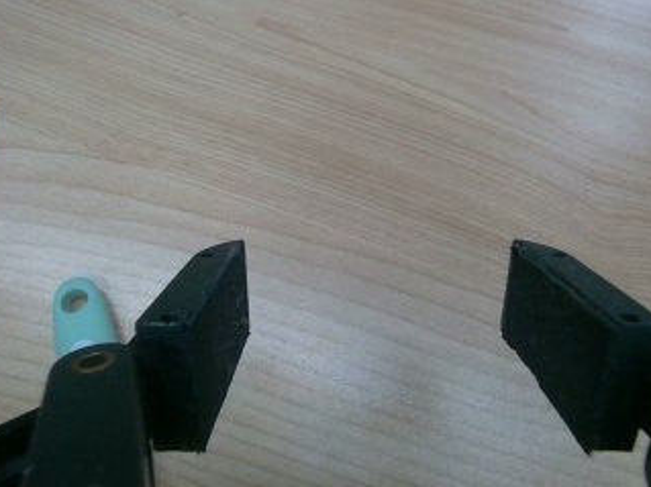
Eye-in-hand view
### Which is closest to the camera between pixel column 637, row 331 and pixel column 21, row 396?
pixel column 637, row 331

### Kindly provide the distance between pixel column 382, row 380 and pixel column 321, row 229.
0.056 m

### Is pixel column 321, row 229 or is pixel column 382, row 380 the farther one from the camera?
pixel column 321, row 229

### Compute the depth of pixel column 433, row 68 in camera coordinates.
0.199 m

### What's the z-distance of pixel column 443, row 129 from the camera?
0.184 m

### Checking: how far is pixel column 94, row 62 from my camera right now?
0.189 m

